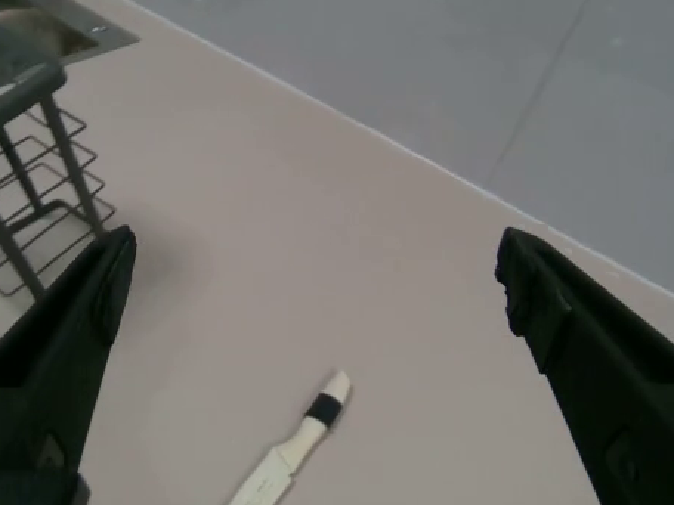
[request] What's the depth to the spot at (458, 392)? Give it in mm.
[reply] ~435 mm
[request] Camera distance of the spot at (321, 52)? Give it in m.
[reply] ~0.699 m
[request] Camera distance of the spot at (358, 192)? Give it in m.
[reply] ~0.586 m
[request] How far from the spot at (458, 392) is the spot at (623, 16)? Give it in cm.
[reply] ~38.9 cm
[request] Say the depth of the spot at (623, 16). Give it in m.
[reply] ~0.487 m
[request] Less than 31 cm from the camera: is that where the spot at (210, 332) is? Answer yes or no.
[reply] no
